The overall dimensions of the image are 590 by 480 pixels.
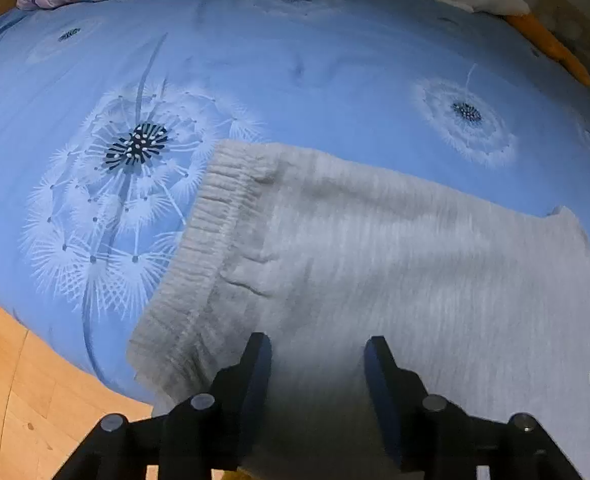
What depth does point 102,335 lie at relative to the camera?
0.397ft

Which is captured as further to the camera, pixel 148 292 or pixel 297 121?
pixel 297 121

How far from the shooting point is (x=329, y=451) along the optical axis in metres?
0.10

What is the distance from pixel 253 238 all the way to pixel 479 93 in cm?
34.0

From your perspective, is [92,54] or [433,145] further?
[92,54]

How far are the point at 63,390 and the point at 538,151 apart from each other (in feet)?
2.69

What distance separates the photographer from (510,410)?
0.364ft

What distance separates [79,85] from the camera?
22.7 centimetres

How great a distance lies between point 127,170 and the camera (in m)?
0.17

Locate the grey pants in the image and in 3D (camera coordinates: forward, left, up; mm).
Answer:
(379, 272), at (138, -38, -15)

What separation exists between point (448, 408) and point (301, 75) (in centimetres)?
27.0

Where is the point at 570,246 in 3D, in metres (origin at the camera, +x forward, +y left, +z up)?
(0.181, -0.225, 0.001)

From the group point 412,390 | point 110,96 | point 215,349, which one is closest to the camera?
point 412,390

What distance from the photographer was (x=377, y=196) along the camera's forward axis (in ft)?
0.52

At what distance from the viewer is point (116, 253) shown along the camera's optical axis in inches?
5.52

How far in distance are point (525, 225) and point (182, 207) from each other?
0.746 ft

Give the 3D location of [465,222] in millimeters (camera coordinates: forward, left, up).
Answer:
(166, -101, 12)

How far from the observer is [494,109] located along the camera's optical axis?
0.29 metres
